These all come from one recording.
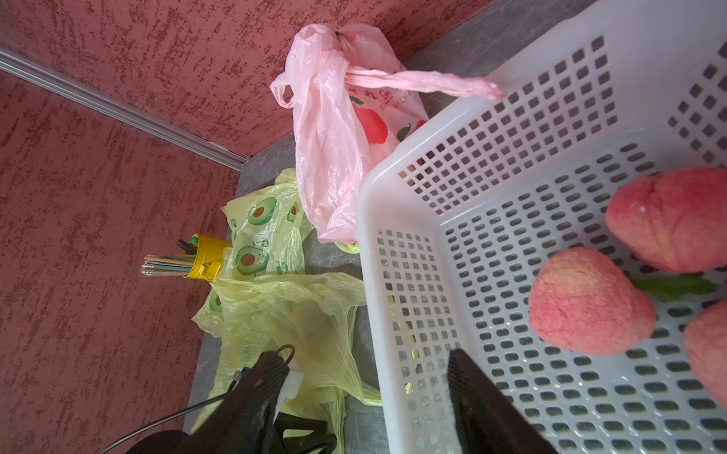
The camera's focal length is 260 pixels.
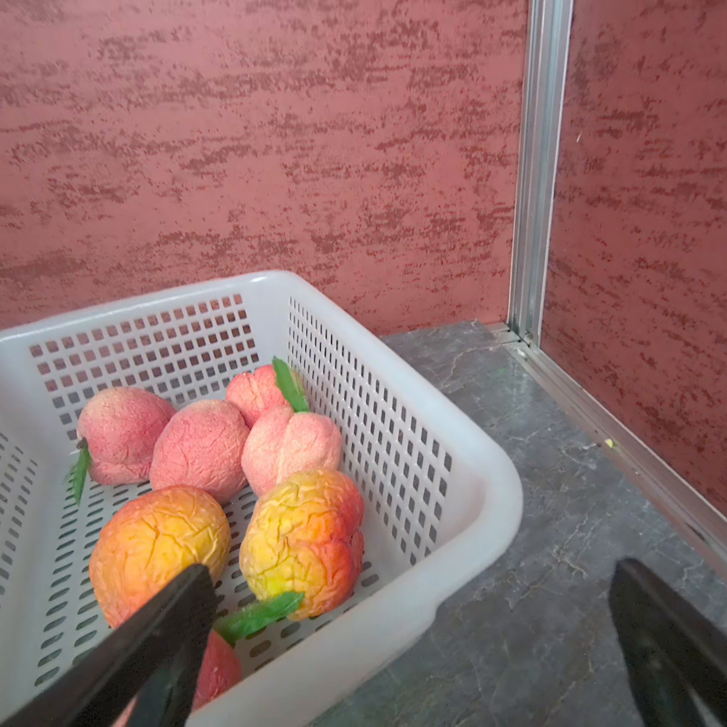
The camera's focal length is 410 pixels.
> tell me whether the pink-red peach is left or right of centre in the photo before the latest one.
right
